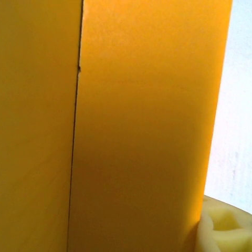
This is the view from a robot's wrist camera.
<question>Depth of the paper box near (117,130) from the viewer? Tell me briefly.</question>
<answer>Roughly 6.2 centimetres from the viewpoint.</answer>
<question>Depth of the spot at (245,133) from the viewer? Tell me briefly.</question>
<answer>Roughly 20.3 centimetres from the viewpoint.</answer>
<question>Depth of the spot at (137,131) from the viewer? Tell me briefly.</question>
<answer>Roughly 6.2 centimetres from the viewpoint.</answer>
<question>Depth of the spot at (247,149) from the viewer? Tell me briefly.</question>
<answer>Roughly 20.0 centimetres from the viewpoint.</answer>
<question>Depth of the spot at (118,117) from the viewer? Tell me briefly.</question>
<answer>Roughly 6.1 centimetres from the viewpoint.</answer>
